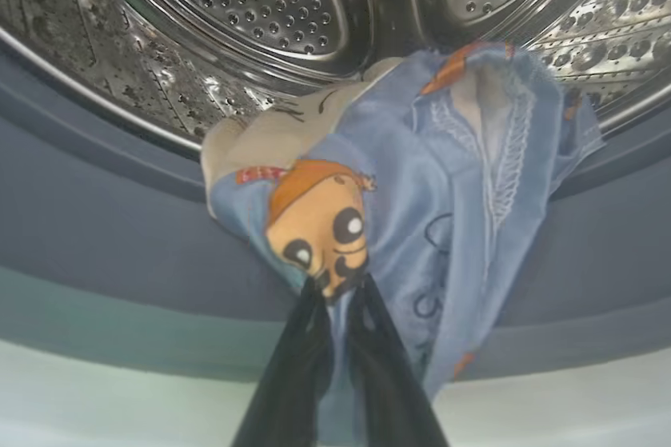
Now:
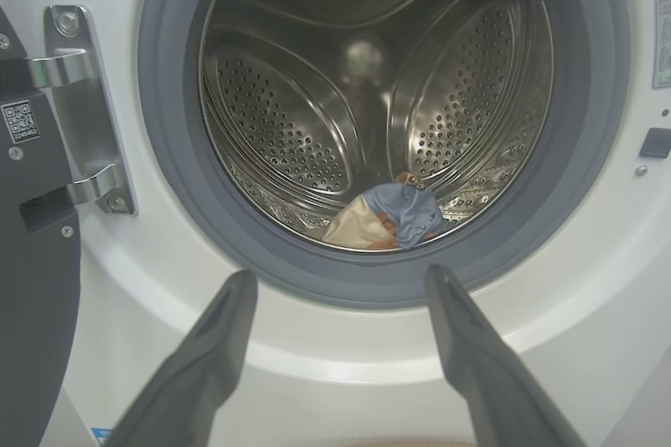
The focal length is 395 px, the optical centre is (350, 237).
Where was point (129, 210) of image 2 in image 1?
out of view
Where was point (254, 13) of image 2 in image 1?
out of view
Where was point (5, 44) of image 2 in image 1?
out of view
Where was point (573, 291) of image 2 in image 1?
out of view
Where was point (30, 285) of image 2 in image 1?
out of view
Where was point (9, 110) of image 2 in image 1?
out of view
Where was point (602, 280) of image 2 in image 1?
out of view
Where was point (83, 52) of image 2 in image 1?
out of view
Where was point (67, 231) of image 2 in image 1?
out of view
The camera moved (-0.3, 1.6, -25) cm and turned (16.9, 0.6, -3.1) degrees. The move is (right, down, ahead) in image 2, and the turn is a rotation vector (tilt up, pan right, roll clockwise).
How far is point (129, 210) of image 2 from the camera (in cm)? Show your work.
In image 1: out of view, so can't triangulate
Depth by eye ≈ 29.6 cm
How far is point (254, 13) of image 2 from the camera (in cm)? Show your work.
In image 1: out of view, so can't triangulate
Depth by eye ≈ 55.1 cm
